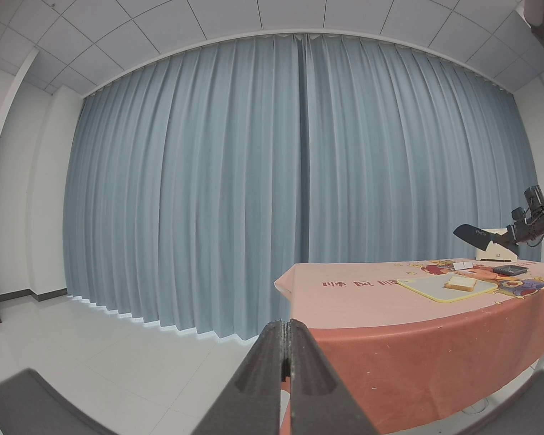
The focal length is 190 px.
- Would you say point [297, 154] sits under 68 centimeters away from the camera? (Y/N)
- N.
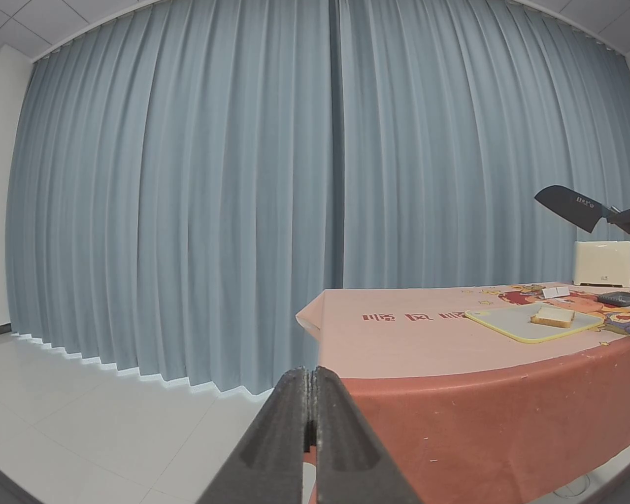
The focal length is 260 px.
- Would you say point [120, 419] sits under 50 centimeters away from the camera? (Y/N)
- N.
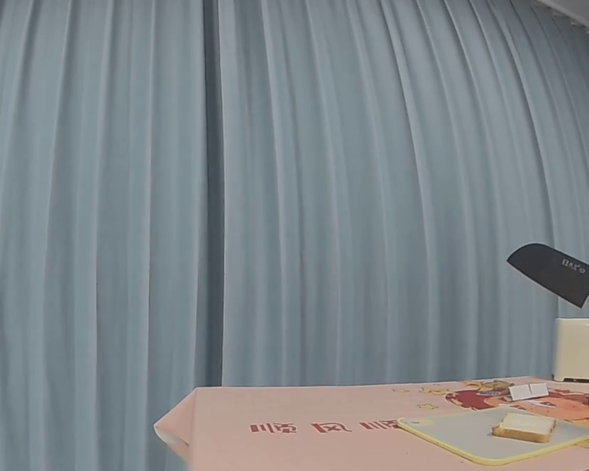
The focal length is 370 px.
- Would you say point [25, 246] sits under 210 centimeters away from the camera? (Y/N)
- Y.
